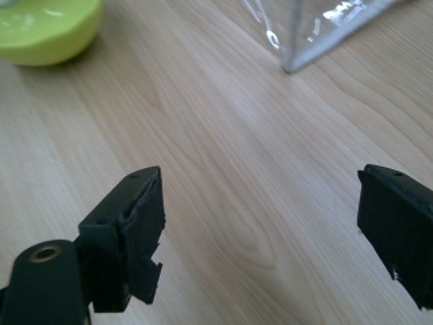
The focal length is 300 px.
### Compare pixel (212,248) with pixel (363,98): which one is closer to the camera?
Pixel (212,248).

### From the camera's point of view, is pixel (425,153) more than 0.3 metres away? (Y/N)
N.

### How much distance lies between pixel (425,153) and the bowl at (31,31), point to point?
Approx. 0.240 metres.

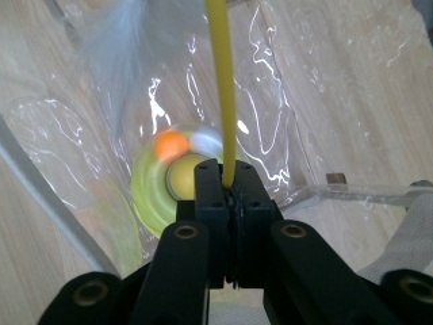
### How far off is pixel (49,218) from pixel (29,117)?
Approx. 0.104 metres.

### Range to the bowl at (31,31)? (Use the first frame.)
Approx. 0.168 metres.

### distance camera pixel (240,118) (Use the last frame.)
Approx. 0.317 metres.

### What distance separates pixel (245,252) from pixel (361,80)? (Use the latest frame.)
Approx. 0.324 metres.

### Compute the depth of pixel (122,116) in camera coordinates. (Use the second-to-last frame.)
Approx. 0.190 metres.

